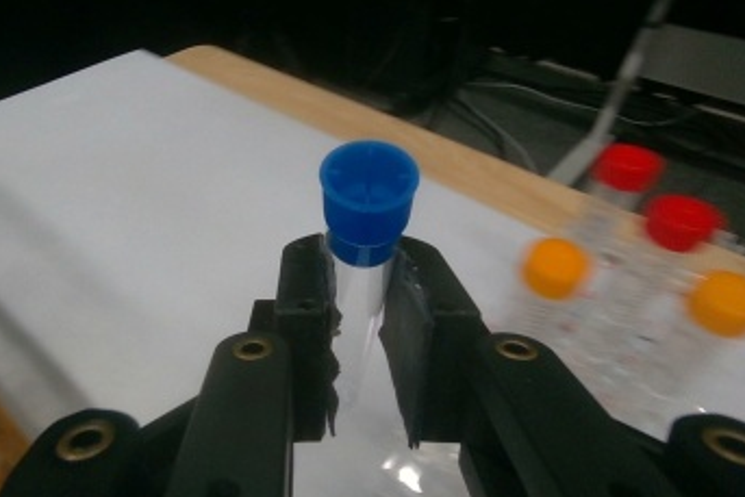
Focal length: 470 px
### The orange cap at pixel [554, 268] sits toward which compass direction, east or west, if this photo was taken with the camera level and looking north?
East

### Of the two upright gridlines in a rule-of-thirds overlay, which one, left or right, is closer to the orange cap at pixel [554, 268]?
Right

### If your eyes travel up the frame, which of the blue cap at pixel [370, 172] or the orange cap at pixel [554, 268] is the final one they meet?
The blue cap

